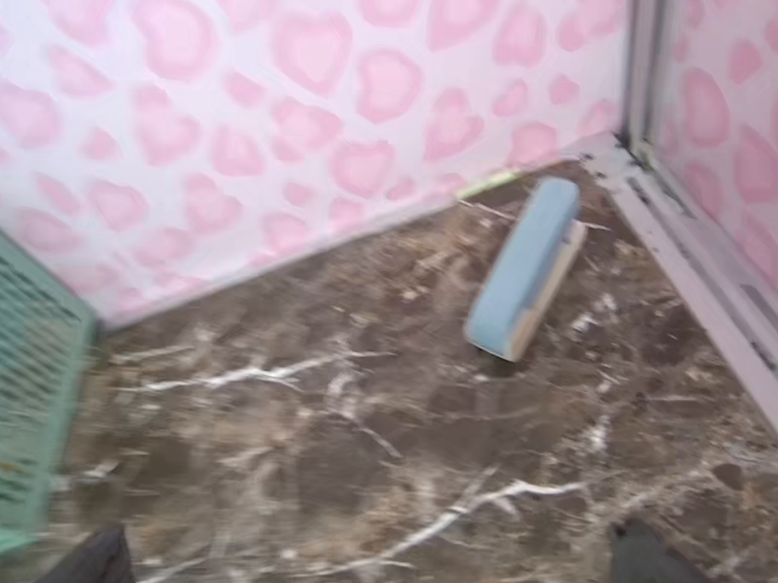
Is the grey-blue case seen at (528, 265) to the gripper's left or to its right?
right

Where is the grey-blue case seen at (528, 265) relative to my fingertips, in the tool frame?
right: 4.9 inches, down: 3.3 inches, forward: 11.5 inches

